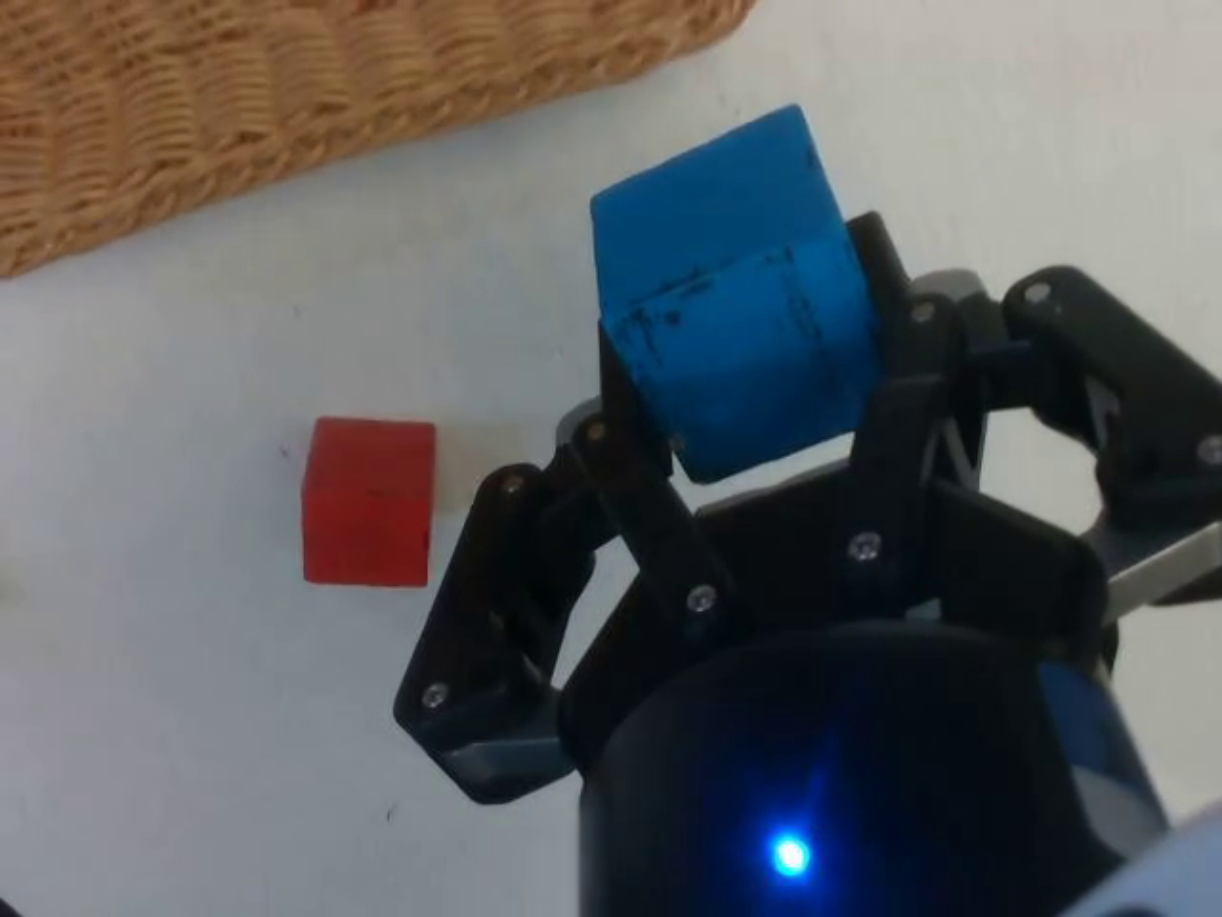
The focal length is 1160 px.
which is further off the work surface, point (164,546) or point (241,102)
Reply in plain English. It's point (241,102).
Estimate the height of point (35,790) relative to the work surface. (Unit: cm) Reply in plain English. It's 0.0 centimetres up.
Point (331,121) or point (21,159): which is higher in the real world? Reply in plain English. It's point (331,121).
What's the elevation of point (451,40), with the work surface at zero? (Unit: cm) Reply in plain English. Its height is 4.0 centimetres.
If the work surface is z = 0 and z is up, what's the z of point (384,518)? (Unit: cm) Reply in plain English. Its height is 4.9 centimetres.
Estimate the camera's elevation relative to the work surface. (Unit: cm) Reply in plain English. The camera is at 39.8 centimetres.
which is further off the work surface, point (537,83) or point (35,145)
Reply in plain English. It's point (537,83).
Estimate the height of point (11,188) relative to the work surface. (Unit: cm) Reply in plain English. Its height is 3.4 centimetres.
